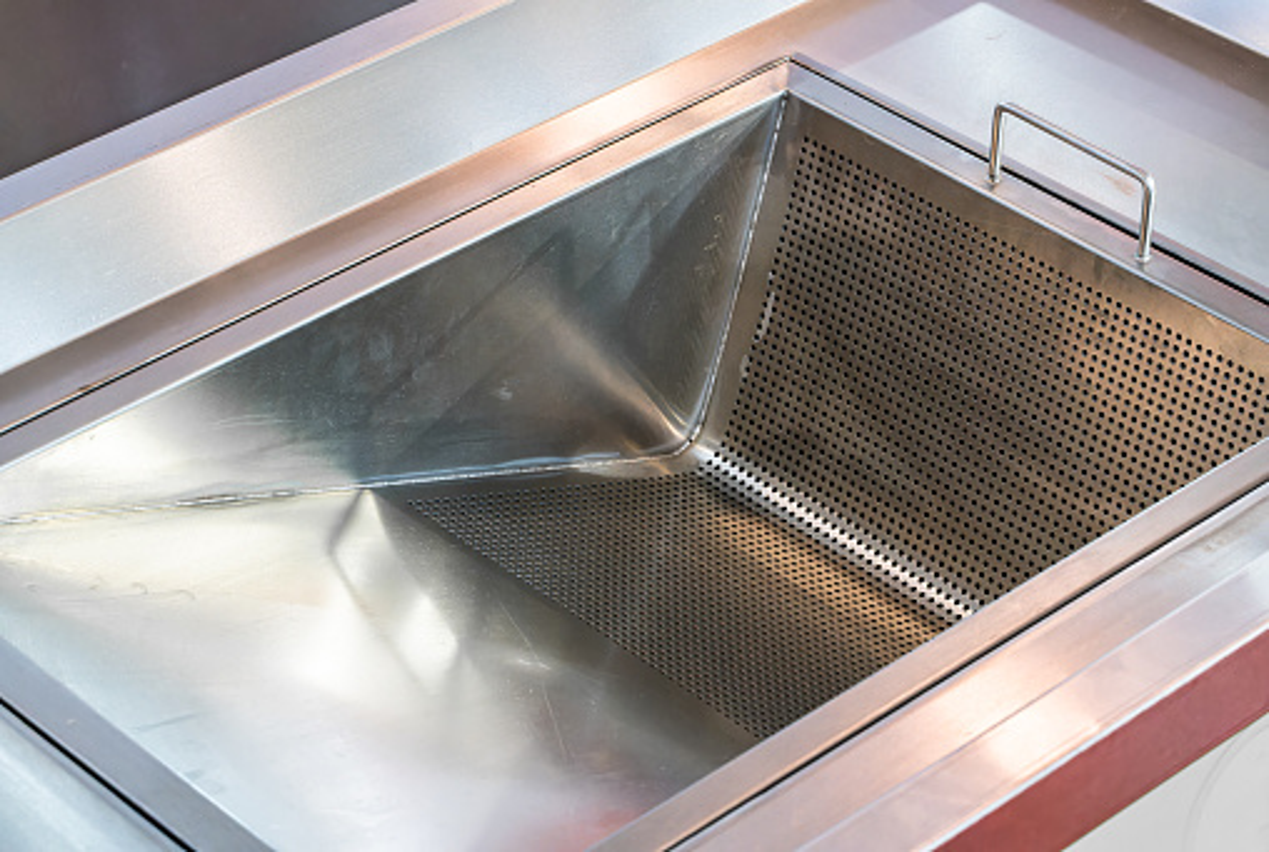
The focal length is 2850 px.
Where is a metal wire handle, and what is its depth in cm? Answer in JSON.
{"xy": [1085, 148], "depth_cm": 167.2}
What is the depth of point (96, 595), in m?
1.580
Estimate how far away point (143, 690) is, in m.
1.533
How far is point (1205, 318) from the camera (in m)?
1.672
